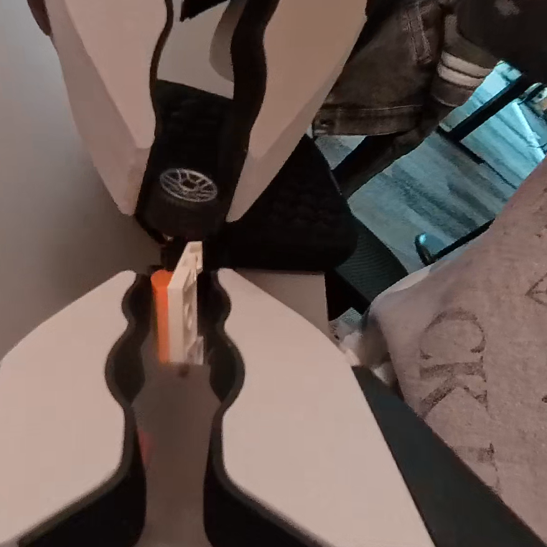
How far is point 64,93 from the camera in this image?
27.2cm

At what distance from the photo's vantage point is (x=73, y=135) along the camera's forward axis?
0.848ft

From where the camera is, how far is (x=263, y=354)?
9.7cm

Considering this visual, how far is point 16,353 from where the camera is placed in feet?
0.283

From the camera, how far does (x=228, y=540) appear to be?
70 millimetres

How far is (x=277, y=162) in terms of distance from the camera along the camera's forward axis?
131 mm

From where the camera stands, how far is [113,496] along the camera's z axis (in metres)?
0.064
